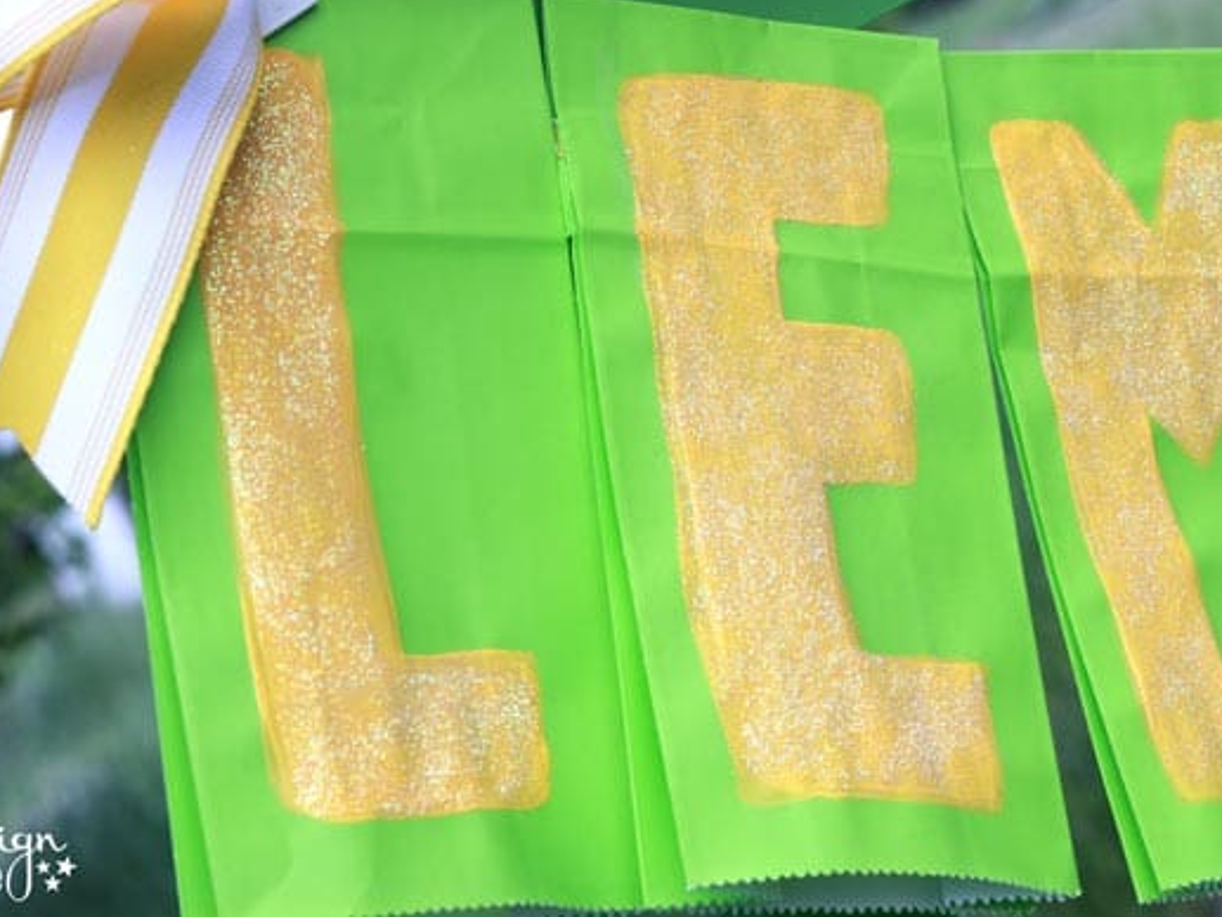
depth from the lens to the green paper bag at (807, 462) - 88.8 cm
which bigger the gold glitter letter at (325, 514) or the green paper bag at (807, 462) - the green paper bag
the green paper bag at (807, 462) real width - 11.9 cm
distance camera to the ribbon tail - 81.5 cm
